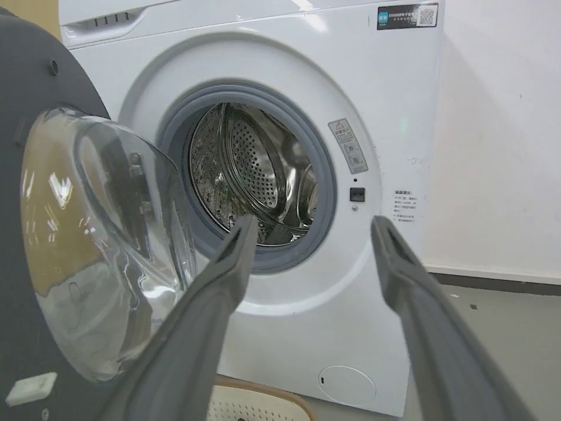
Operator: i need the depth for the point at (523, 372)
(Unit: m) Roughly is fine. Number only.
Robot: 0.60
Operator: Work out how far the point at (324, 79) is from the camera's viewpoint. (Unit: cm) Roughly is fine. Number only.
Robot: 38
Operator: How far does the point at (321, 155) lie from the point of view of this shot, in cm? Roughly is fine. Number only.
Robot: 42
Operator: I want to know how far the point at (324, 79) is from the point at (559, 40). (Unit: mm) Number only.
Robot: 689
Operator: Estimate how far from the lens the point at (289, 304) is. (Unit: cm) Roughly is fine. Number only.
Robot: 54
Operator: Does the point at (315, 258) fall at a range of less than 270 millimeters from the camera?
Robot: No.
